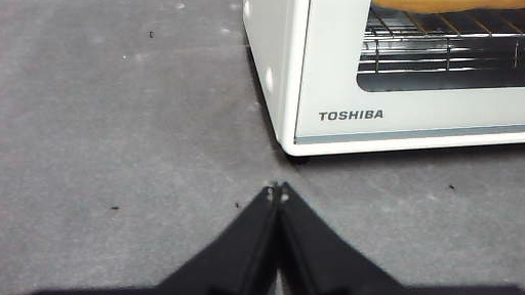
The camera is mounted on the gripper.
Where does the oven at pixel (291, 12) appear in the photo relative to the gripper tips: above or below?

above

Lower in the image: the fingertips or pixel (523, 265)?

pixel (523, 265)

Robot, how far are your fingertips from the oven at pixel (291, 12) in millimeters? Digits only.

139

